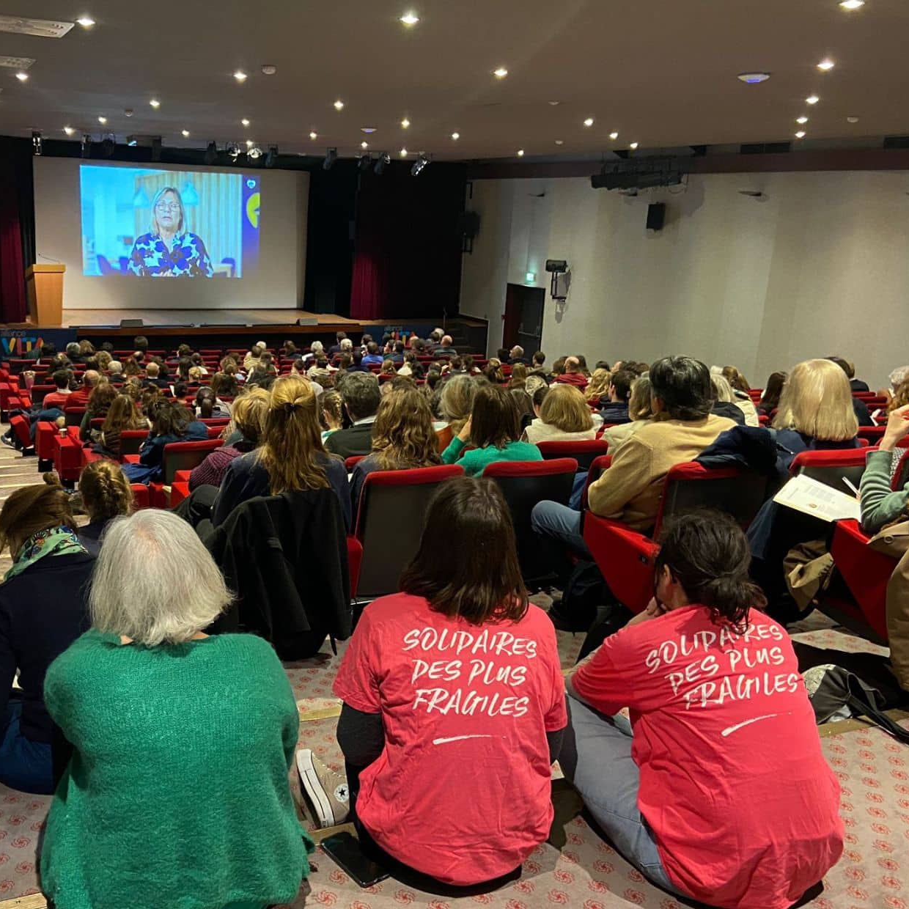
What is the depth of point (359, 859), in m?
2.107
